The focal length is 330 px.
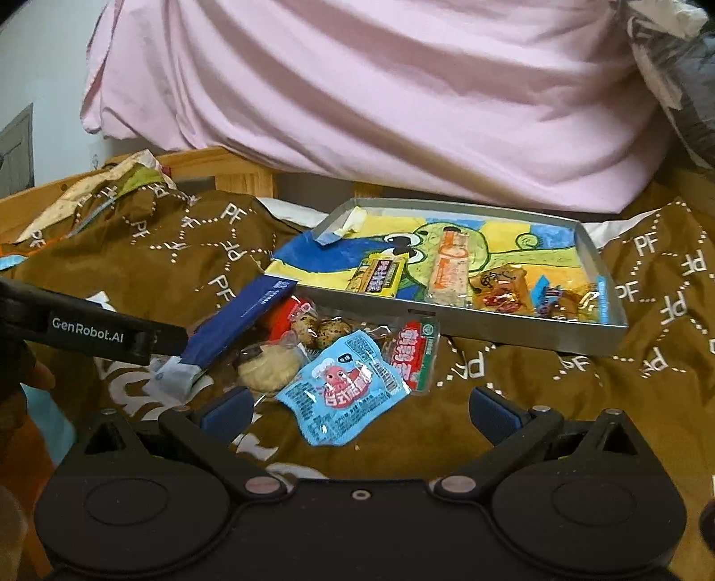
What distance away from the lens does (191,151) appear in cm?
52.3

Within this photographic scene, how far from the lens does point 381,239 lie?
45.3 centimetres

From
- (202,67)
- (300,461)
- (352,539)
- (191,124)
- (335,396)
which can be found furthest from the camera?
(191,124)

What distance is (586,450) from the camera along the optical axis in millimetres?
60

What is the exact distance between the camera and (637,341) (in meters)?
0.24

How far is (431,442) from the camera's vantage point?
19.9 centimetres

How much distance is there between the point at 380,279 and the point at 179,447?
0.947 feet

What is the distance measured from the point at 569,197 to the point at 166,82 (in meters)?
0.76

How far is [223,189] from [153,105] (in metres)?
0.27

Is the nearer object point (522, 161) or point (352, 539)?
point (352, 539)

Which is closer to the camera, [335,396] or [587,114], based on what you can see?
[335,396]

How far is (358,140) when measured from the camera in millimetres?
447

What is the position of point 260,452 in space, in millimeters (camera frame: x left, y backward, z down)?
(62, -184, 88)

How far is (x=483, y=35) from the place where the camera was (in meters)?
0.37

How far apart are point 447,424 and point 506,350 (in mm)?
92

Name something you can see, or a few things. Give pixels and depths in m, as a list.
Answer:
- light blue packet (342,387): 0.228 m
- long blue sachet (241,319): 0.267 m
- grey metal tray (527,333): 0.250 m
- red-green packet (413,352): 0.269 m
- round biscuit pack (268,369): 0.238 m
- pink sheet (380,89): 0.424 m

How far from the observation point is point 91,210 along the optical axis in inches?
13.21

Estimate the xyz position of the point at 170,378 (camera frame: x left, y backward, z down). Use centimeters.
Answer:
(14.3, -21.6, 5.2)
